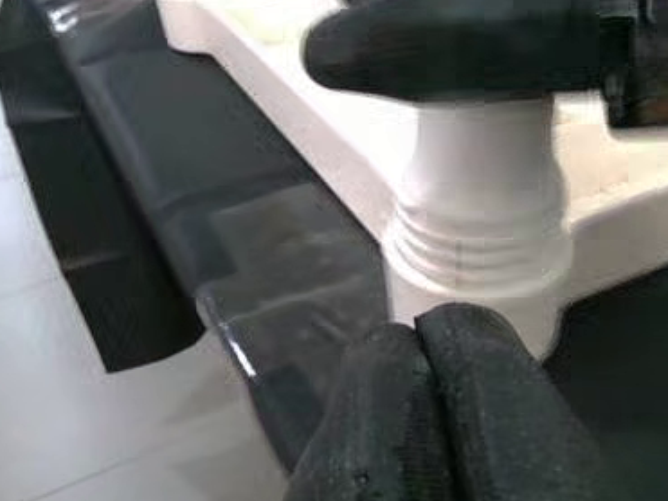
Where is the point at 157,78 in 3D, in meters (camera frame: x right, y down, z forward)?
(-0.104, -0.101, 0.439)

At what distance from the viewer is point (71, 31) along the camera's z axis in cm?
51.0

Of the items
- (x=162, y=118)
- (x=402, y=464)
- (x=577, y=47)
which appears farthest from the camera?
(x=162, y=118)

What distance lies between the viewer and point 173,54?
18.45 inches

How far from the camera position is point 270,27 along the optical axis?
409 mm

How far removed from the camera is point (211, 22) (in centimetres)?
42.1

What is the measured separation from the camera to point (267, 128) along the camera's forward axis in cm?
38.6

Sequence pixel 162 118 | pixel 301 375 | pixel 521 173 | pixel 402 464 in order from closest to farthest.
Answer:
pixel 402 464
pixel 521 173
pixel 301 375
pixel 162 118

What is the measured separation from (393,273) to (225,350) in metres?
0.078

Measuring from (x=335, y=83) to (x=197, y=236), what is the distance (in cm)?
17.4

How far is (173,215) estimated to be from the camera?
1.084 ft

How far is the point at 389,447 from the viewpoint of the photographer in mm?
67

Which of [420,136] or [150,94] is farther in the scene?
[150,94]

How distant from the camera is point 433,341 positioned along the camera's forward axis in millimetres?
85

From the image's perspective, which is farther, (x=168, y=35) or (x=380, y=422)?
(x=168, y=35)

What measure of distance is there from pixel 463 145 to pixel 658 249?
0.117 m

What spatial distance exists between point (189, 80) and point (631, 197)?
11.13 inches

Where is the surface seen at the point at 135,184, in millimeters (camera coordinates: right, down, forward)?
(-94, -31, 354)

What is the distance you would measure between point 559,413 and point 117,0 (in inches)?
21.08

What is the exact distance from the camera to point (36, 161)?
818 millimetres

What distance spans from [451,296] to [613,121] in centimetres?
6.6

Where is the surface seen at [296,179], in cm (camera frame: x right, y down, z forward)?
(-1.8, -3.3, 34.7)

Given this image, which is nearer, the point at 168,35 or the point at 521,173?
the point at 521,173
